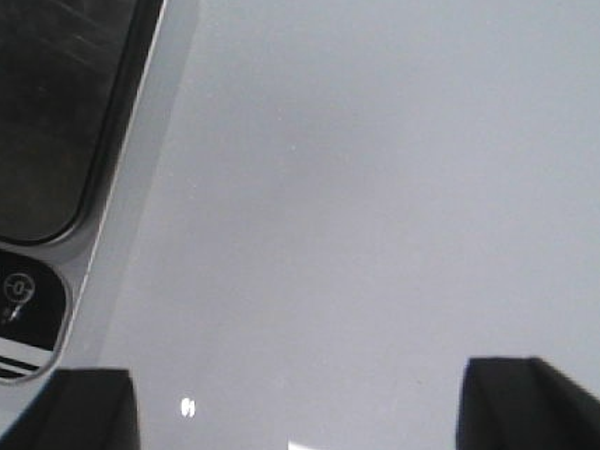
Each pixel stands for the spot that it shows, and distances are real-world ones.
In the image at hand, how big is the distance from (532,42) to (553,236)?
0.086m

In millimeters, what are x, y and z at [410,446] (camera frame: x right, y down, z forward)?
(47, 95, 299)

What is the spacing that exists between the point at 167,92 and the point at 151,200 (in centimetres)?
4.7

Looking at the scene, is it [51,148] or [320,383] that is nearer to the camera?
[51,148]

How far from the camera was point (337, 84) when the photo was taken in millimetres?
302

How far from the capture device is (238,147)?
0.974ft

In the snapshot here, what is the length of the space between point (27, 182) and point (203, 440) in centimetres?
12.9

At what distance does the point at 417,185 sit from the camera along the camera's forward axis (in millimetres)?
303

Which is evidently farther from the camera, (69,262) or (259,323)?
(259,323)

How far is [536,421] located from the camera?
0.335 ft

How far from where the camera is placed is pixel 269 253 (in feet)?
0.974

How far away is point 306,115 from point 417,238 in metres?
0.072

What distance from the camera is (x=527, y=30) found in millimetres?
309

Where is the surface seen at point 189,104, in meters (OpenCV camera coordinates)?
(-0.048, -0.052, 0.296)

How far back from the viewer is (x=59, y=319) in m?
0.267

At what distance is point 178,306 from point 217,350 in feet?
0.082

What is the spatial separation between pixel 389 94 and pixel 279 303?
0.104 metres

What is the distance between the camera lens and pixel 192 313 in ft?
0.960

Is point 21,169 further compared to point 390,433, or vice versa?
point 390,433

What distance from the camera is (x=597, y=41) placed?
0.311m

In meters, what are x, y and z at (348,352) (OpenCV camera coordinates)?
(0.021, 0.055, 0.298)
